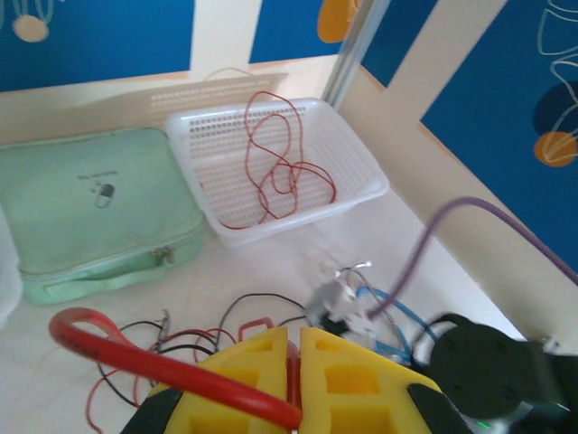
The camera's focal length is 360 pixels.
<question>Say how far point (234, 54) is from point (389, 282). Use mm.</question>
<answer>518mm.</answer>
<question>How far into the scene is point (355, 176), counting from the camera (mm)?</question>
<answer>710mm.</answer>
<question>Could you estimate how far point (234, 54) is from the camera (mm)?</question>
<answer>672mm.</answer>
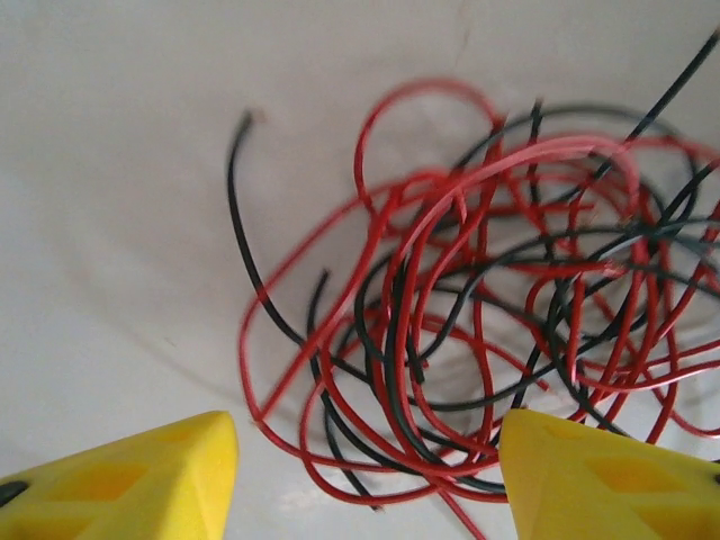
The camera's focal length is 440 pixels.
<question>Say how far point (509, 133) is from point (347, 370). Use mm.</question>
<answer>115mm.</answer>
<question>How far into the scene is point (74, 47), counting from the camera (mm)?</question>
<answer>165mm.</answer>
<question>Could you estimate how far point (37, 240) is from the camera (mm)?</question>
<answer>166mm.</answer>
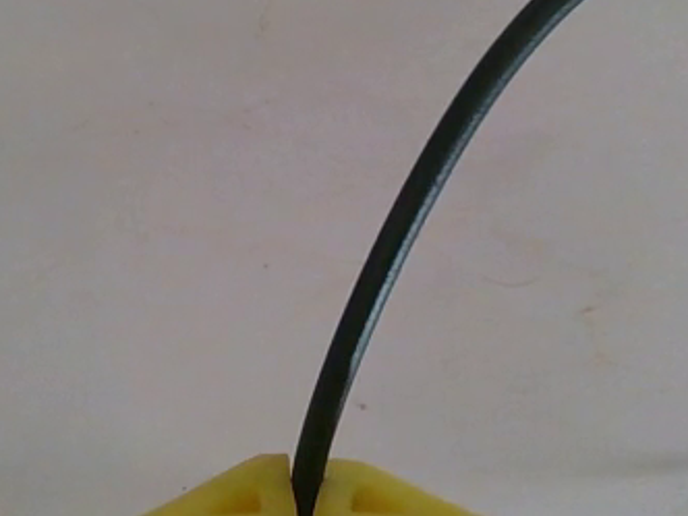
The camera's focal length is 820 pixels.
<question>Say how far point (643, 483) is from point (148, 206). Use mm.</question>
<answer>137mm.</answer>
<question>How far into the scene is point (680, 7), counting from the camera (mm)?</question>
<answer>184mm.</answer>
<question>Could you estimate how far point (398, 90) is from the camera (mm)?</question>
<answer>196mm.</answer>
